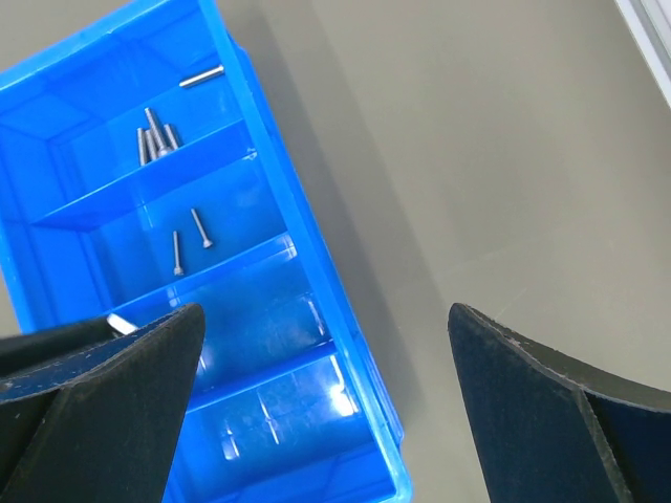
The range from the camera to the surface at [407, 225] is 312 mm.
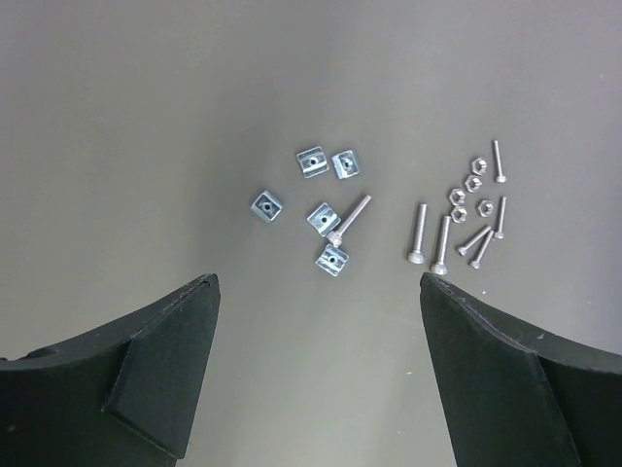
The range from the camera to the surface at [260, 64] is 290 mm.
